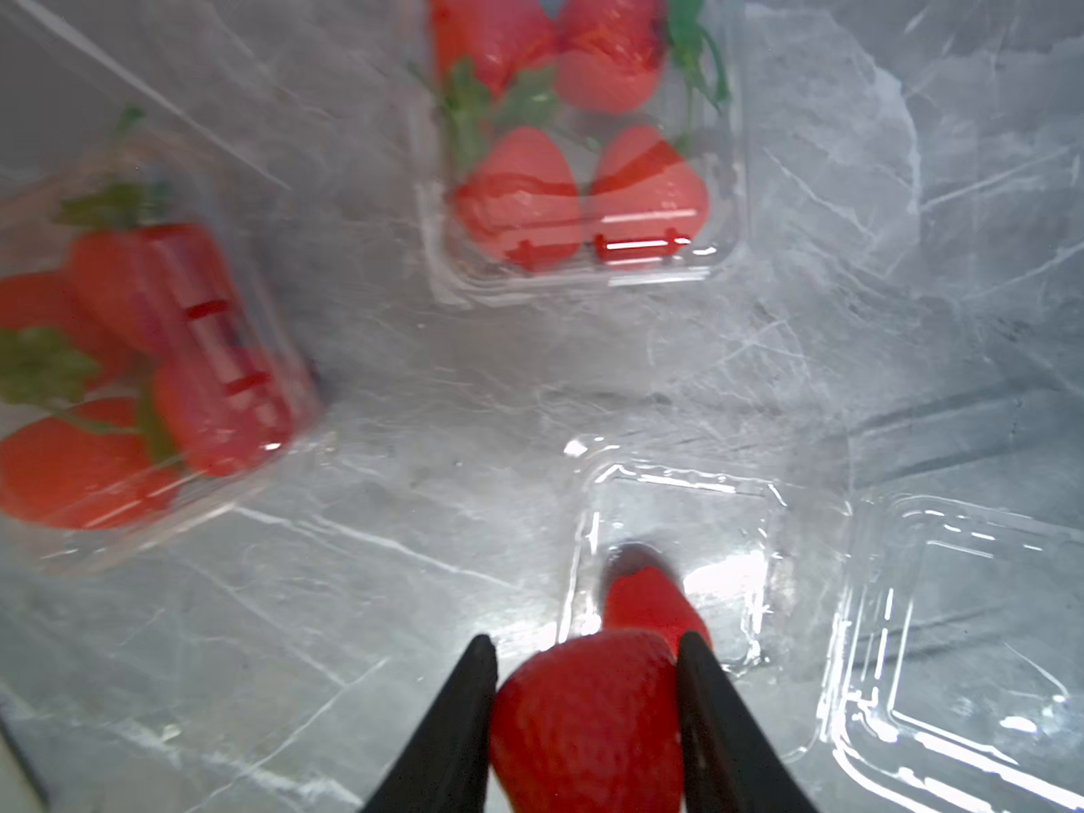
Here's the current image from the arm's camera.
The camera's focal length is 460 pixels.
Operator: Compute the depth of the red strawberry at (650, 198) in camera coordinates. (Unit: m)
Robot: 0.142 m
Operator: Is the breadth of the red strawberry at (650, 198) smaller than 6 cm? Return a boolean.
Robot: true
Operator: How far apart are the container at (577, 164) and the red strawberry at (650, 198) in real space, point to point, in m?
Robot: 0.024 m
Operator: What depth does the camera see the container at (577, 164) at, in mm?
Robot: 140 mm
